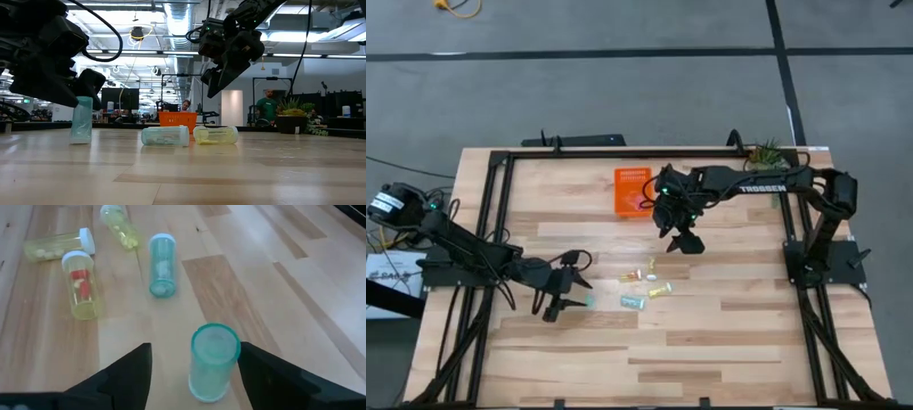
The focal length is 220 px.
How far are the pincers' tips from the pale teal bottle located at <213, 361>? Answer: Approximately 1.4 centimeters
